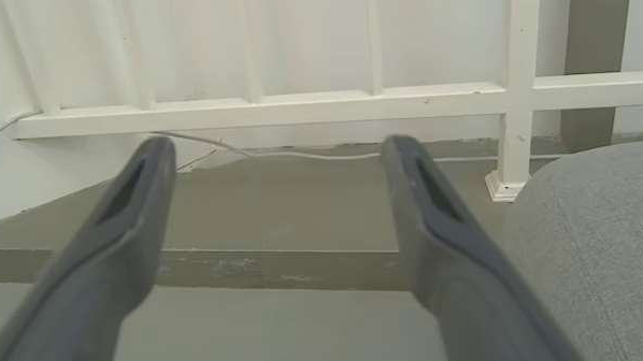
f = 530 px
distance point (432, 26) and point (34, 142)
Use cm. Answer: 79.2 cm.
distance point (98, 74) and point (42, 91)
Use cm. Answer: 12.1 cm.
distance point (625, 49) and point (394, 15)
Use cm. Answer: 39.7 cm.
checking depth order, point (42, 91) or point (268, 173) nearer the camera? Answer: Point (42, 91).
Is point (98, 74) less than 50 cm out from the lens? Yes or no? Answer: No.
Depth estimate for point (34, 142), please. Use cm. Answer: 94.2 cm.
